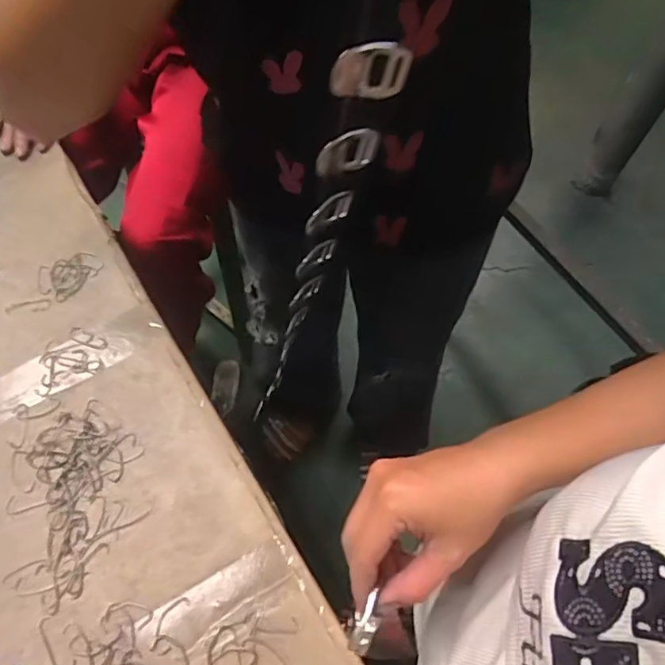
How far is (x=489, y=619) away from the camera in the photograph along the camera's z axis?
34.8 centimetres

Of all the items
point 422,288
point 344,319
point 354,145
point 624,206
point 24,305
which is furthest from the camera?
point 624,206

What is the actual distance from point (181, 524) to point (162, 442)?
0.229ft

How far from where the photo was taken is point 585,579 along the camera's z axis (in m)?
0.247

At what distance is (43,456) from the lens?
0.479 m

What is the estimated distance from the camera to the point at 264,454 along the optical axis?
1.268 meters

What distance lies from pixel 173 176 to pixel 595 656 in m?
0.696

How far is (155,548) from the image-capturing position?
451 mm

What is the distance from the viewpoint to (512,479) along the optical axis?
0.344m

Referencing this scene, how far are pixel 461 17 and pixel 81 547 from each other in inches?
18.62

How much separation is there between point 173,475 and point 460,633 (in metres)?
0.249

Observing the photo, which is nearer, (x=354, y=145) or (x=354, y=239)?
(x=354, y=145)

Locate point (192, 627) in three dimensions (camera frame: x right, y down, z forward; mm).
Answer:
(-103, 215, 428)

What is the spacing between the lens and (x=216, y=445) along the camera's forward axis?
1.604ft

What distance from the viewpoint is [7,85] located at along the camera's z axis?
0.331 meters

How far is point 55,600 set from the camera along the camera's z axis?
0.432 m

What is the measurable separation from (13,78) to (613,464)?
404 mm

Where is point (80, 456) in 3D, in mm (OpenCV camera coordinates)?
(-213, 104, 479)

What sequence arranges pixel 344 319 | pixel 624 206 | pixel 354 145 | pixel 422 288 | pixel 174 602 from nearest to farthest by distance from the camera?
1. pixel 354 145
2. pixel 174 602
3. pixel 422 288
4. pixel 344 319
5. pixel 624 206

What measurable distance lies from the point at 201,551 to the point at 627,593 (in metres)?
0.315

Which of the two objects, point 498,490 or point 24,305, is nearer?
point 498,490

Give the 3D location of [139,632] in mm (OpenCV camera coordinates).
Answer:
(-142, 218, 425)

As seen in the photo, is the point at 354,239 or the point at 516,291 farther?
the point at 516,291
